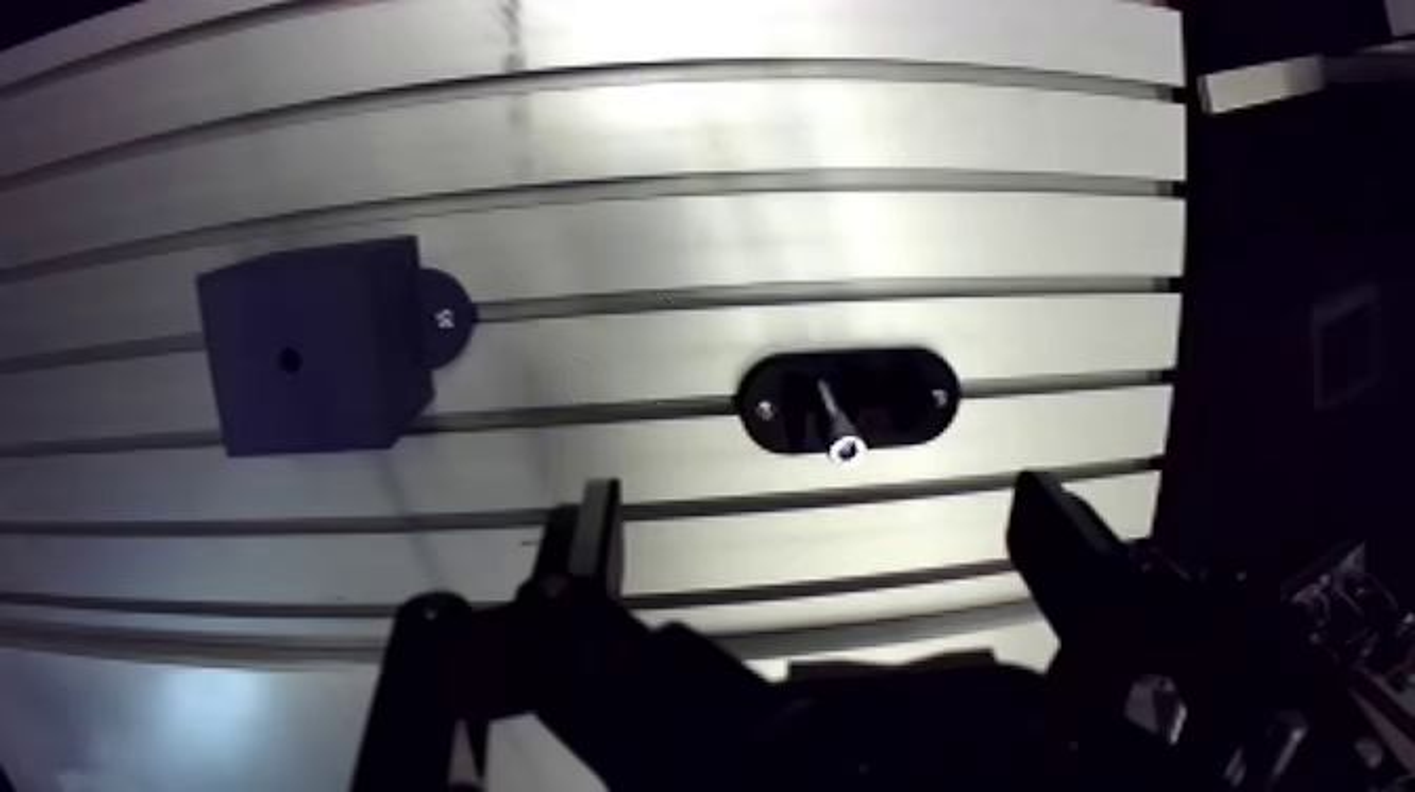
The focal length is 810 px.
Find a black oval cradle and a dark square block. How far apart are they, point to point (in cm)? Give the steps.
Black oval cradle: pixel (906, 397), depth ≈ 34.3 cm
Dark square block: pixel (314, 346), depth ≈ 27.9 cm
Gap in the image plane ≈ 23.5 cm
Depth gap = 34.3 − 27.9 = 6.4 cm
Total distance = √(gap in the image plane² + depth gap²) = √(23.5² + 6.4²) = 24.4 cm
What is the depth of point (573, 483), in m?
0.375
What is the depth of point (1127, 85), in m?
0.338
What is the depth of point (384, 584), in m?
0.387
